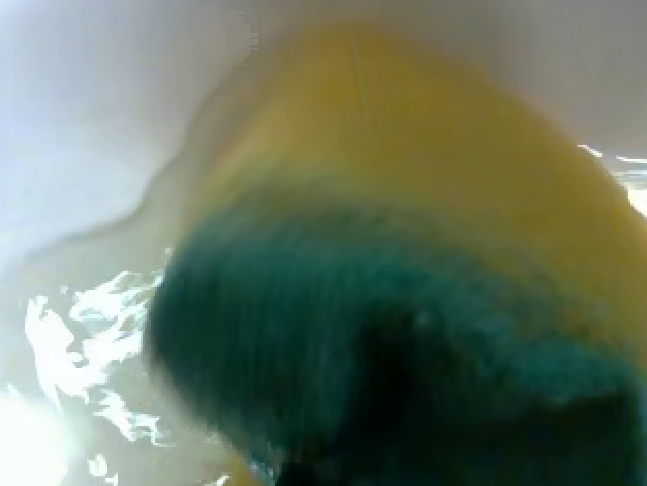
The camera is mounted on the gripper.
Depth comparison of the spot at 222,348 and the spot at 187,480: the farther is the spot at 187,480.
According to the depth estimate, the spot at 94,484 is 10.7 cm from the camera.
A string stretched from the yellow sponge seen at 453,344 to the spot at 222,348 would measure 3.0 cm.
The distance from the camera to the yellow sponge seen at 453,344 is 8.2 cm.
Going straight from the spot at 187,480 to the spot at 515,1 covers 8.8 cm.
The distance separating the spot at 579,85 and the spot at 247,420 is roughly 6.4 cm.
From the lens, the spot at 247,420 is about 8.8 cm away.
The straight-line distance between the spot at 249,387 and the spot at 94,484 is 3.9 cm.
